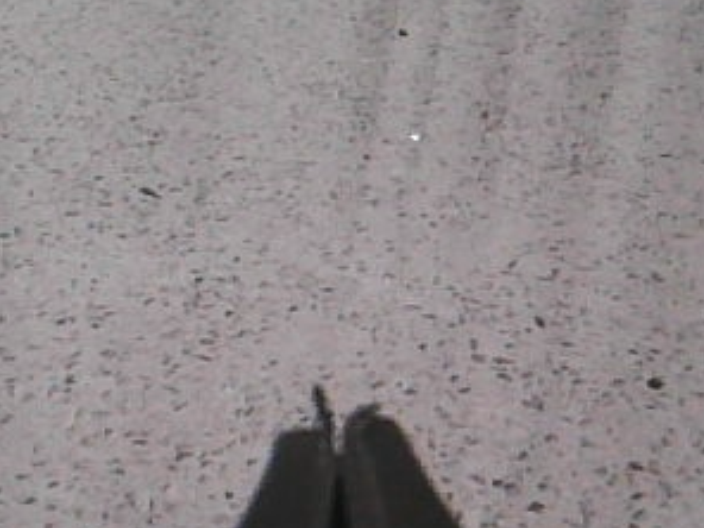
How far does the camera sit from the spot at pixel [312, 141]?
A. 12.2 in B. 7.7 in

A

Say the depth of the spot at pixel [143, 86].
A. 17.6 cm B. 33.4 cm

B

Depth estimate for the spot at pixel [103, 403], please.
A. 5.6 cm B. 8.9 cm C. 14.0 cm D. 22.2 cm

D

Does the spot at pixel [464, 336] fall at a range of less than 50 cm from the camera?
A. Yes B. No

A

